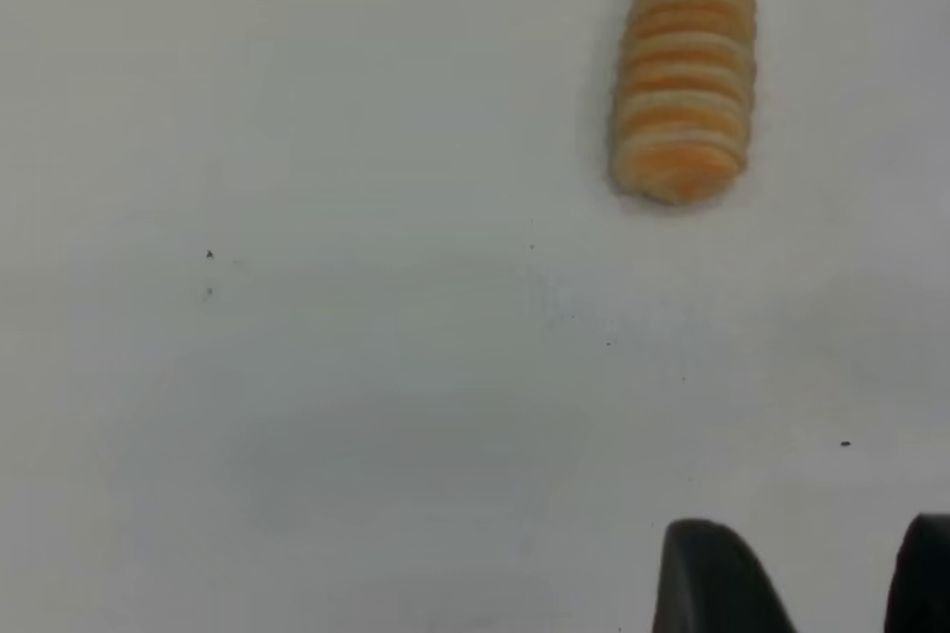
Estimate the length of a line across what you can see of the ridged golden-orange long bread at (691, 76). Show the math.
Actual size ≈ 6.4 cm
Endpoints: (617, 69), (754, 83)
Apparent size = √((754 − 617)² + (83 − 69)²) = 138 px
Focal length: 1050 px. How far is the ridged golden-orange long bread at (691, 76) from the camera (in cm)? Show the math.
Depth = focal length × actual size / apparent size = 1050 × 6.4 / 138 = 48.7 cm
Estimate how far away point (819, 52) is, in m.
0.549
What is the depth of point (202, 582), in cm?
43.6
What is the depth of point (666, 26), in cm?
51.1
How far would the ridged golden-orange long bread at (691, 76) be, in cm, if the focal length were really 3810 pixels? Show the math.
Depth = focal length × actual size / apparent size = 3810 × 6.4 / 138 = 176.7 cm
